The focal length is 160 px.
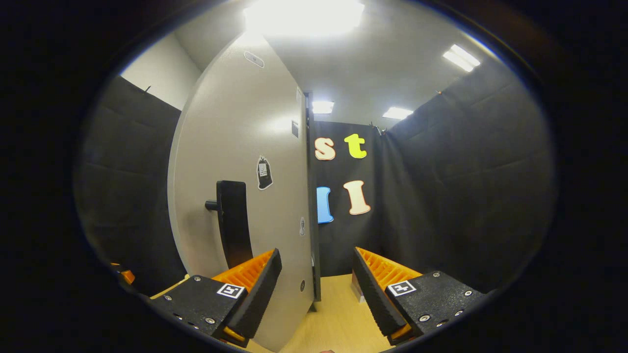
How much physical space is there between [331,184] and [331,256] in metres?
0.613

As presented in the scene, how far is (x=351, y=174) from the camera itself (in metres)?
1.234

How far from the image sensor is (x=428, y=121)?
799 mm

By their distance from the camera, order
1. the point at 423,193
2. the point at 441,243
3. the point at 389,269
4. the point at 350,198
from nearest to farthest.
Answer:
1. the point at 389,269
2. the point at 441,243
3. the point at 423,193
4. the point at 350,198

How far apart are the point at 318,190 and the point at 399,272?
1.072 meters

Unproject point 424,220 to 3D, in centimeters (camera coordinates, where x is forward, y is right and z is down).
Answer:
(79.2, 68.8, 28.6)

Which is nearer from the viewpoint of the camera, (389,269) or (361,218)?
(389,269)

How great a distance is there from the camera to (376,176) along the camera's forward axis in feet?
4.064

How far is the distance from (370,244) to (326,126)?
120.8cm

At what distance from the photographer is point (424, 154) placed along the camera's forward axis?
86.5cm

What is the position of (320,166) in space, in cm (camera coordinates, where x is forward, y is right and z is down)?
(122.6, 4.4, -11.9)

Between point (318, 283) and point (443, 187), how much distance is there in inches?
34.28

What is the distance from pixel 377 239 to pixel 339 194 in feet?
1.598

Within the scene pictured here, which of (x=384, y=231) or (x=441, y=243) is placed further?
(x=384, y=231)

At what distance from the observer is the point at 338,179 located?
47.54 inches

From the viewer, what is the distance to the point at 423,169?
0.866 meters

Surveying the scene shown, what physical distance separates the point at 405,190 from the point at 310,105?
922 millimetres

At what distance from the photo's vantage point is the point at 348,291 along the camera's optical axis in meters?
0.571

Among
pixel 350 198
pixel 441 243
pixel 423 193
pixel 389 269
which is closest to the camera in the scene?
pixel 389 269

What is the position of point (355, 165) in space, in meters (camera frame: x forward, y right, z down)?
(1.270, 0.340, -0.140)

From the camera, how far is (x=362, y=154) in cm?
132.3

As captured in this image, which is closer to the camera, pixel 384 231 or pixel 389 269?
pixel 389 269

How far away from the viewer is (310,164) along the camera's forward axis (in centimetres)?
42.2
